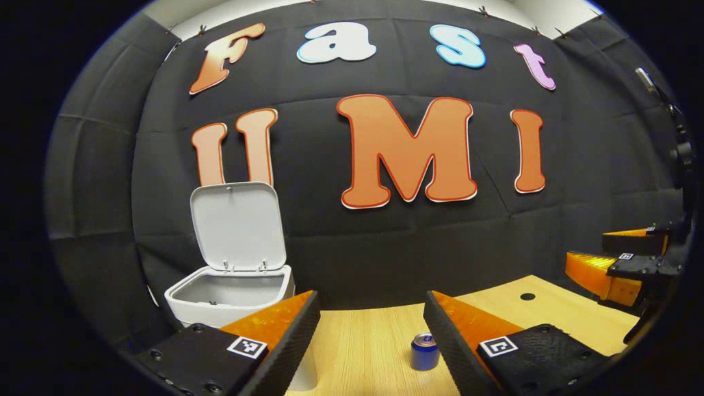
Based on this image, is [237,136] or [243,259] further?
[237,136]

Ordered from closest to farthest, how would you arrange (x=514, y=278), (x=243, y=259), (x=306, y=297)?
(x=306, y=297)
(x=243, y=259)
(x=514, y=278)

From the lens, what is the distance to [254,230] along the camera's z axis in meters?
0.464

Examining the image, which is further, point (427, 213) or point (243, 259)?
point (427, 213)

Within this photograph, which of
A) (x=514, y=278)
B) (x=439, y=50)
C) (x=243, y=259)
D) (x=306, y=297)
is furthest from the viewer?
(x=514, y=278)

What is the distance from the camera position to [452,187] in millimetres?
580

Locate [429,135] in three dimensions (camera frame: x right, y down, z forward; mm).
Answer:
(215, -201, 562)

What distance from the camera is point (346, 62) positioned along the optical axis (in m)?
0.577

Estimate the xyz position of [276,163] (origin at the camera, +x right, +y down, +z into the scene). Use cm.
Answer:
(-22.1, -11.2, 60.6)

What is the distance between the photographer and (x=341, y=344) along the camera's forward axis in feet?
1.719

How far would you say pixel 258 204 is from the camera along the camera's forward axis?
46.0 centimetres

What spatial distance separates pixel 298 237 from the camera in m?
0.629

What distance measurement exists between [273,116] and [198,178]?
14.07 inches

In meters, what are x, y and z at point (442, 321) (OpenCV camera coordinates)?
(0.048, 0.078, 0.094)

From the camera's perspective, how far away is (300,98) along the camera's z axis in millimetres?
590

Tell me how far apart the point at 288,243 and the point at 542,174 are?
3.064ft

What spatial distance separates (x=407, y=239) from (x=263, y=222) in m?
0.405

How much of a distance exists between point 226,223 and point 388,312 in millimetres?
625

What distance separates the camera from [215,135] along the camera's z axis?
60.5 cm

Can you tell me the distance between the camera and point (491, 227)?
0.606 meters

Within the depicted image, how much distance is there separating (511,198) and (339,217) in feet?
1.877

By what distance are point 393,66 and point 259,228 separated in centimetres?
65.6
